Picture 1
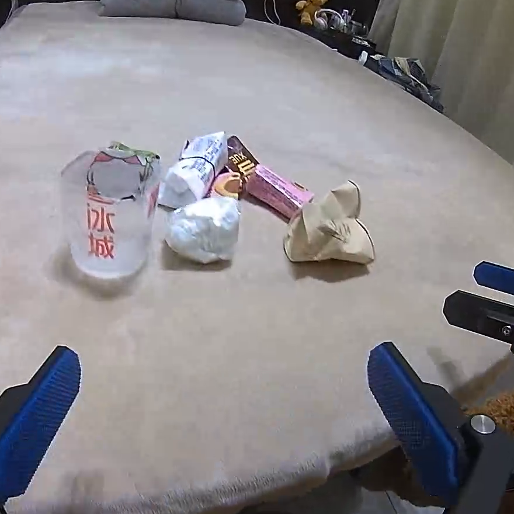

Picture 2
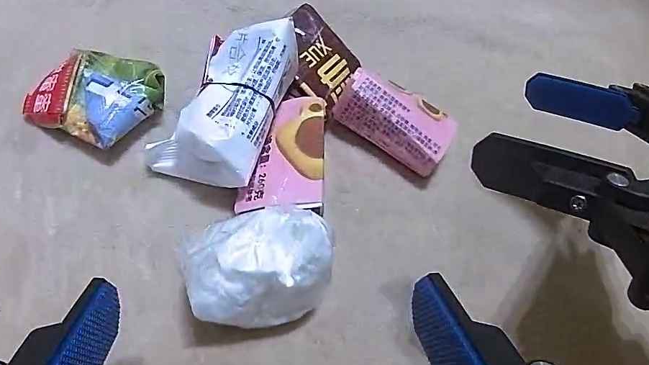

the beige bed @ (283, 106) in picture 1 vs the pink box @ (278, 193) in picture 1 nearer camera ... the pink box
